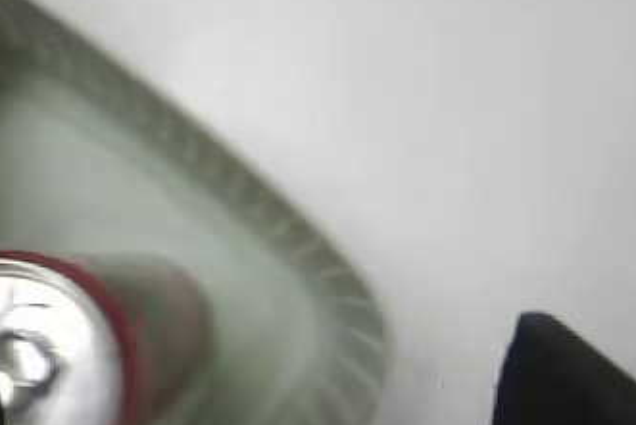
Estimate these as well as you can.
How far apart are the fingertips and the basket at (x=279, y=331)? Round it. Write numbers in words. twenty-six centimetres
